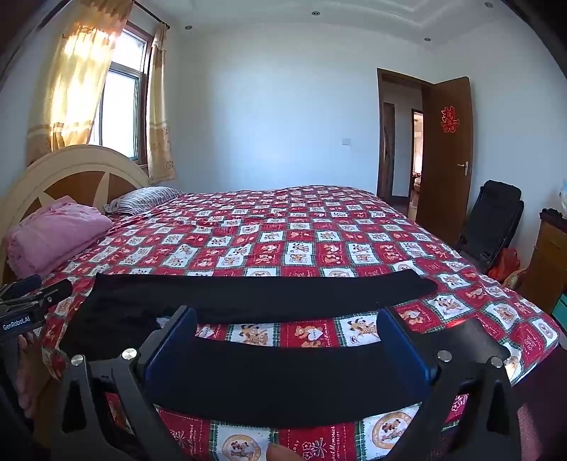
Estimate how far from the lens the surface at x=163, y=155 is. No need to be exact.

1.76 m

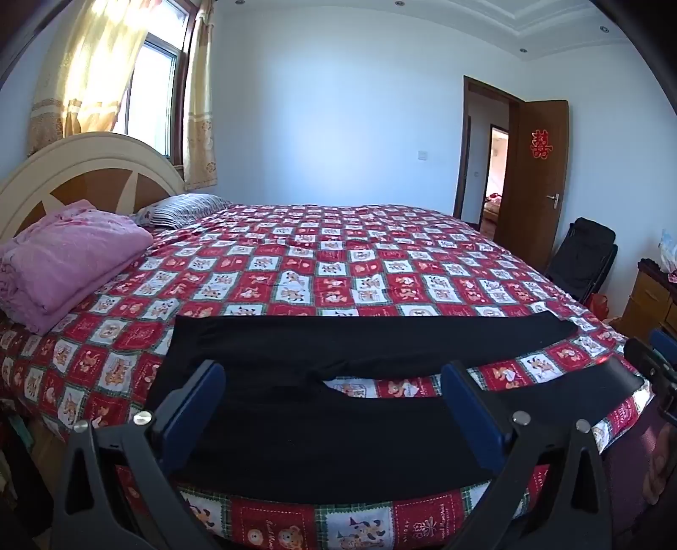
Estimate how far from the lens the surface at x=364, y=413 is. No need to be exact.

0.30 m

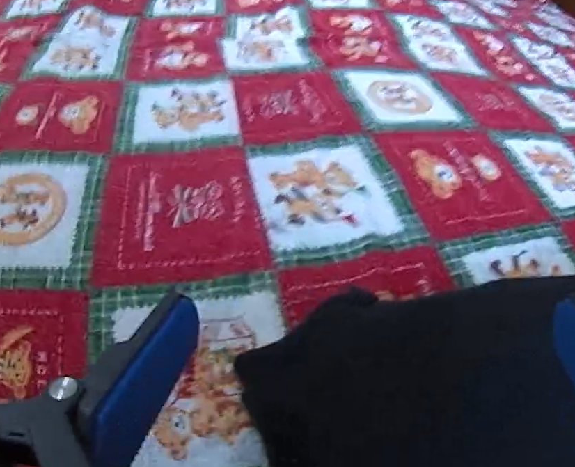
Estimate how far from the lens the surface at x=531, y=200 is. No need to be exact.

0.25 m

